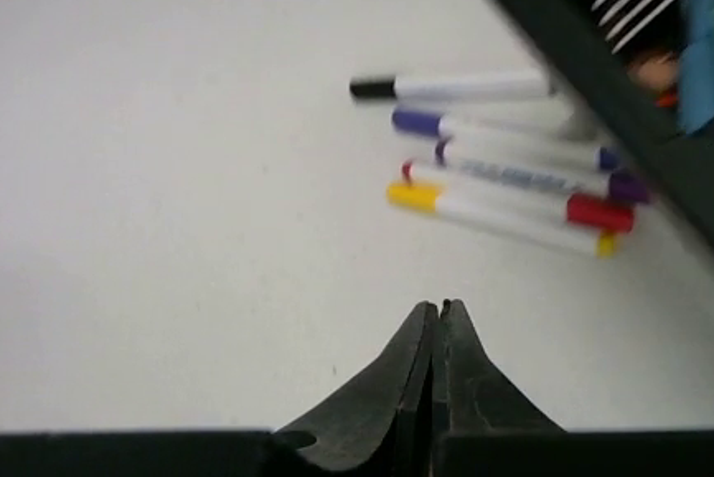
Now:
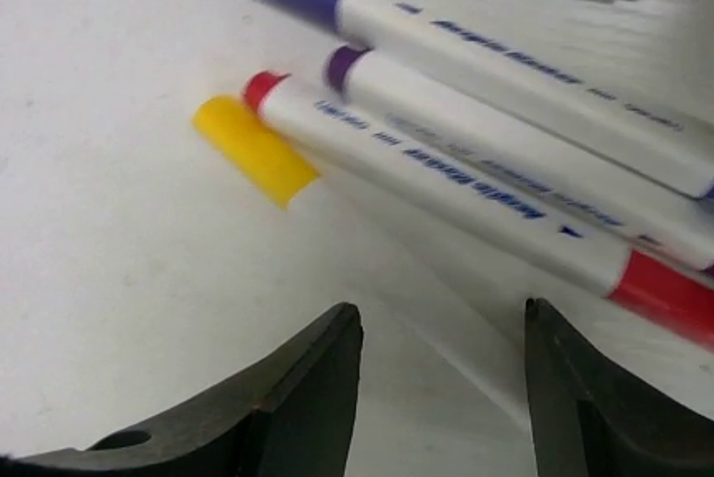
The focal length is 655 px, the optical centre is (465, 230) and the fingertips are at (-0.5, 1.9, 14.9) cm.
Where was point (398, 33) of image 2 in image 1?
[462, 129]
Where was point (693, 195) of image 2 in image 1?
[592, 168]
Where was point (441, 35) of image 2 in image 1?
[480, 126]
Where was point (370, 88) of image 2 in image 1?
[452, 154]
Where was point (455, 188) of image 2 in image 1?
[492, 187]
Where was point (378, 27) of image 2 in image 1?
[455, 129]
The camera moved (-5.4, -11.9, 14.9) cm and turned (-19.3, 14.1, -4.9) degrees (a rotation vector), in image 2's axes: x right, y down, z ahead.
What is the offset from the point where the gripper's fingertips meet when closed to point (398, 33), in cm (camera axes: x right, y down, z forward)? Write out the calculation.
In image 1: (462, 129)
Lens distortion: small
With the camera's turn undone = (462, 129) rotated by (19.3, -14.1, 4.9) degrees = (306, -136)
Shift in y = -136 − 33 = -169 px
Pixels from centre = -136 − 230 = -366 px
Depth = (focal length × move down − pixels from centre × move ahead) ÷ shift = (655 × (-11.9) − (-366) × 14.9) ÷ (-169) = (-7794.5 − (-5453.4)) ÷ (-169) = -2341.1 ÷ (-169) = 13.9 cm
Right of the camera = (x − centre x) × depth ÷ focal length = (398 − 465) × 13.9 ÷ 655 = -1.4 cm
Down from the camera = (y − centre y) × depth ÷ focal length = (33 − 230) × 13.9 ÷ 655 = -4.2 cm
From the fingertips = (right, down, depth) − fingertips = (-1.4, -4.2, 13.9) − (-0.5, 1.9, 14.9) = (-0.9, -6.1, -1.0) cm
Between the fingers? no
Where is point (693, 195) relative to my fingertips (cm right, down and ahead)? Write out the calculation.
In image 1: (592, 168)
Lens distortion: small
With the camera's turn undone = (592, 168) rotated by (19.3, -14.1, 4.9) degrees = (447, -63)
Shift in y = -63 − 195 = -258 px
Pixels from centre = -63 − 230 = -293 px
Depth = (focal length × move down − pixels from centre × move ahead) ÷ shift = (655 × (-11.9) − (-293) × 14.9) ÷ (-258) = (-7794.5 − (-4365.7)) ÷ (-258) = -3428.8 ÷ (-258) = 13.3 cm
Right of the camera = (x − centre x) × depth ÷ focal length = (693 − 465) × 13.3 ÷ 655 = 4.6 cm
Down from the camera = (y − centre y) × depth ÷ focal length = (195 − 230) × 13.3 ÷ 655 = -0.7 cm
From the fingertips = (right, down, depth) − fingertips = (4.6, -0.7, 13.3) − (-0.5, 1.9, 14.9) = (5.1, -2.6, -1.6) cm
Between the fingers? no
